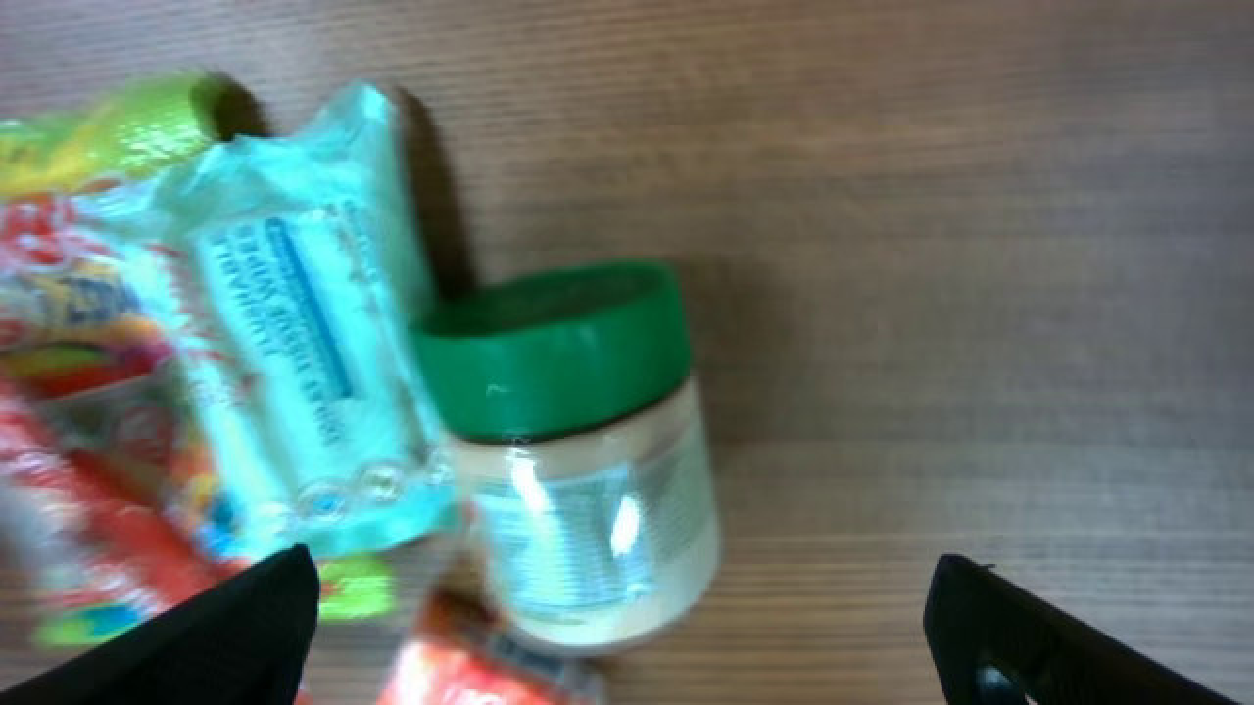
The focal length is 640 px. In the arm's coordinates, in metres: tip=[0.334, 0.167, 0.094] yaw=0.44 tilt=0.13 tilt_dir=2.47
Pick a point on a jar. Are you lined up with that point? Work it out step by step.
Jar: at (555, 355)
Spot straight below the gripper: (633, 449)
Gap right in the picture ≈ -0.016 m
Gap up in the picture ≈ 0.022 m
Picture right, in the arm's axes = (cos(yaw), sin(yaw)) = (cos(0.44), sin(0.44)) = (0.905, 0.426)
Picture up, in the arm's axes = (-sin(yaw), cos(yaw)) = (-0.426, 0.905)
Move = gap right * picture right + gap up * picture up = -0.016 * (0.905, 0.426) + 0.022 * (-0.426, 0.905) = (-0.024, 0.013) m
Goal = tip + move = (0.334, 0.167) + (-0.024, 0.013) = (0.310, 0.180) m
Length of the move = sqrt((-0.024)^2 + 0.013^2) = 0.027 m
Lined up (within 0.02 m)? 0.027 >= 0.02, so no
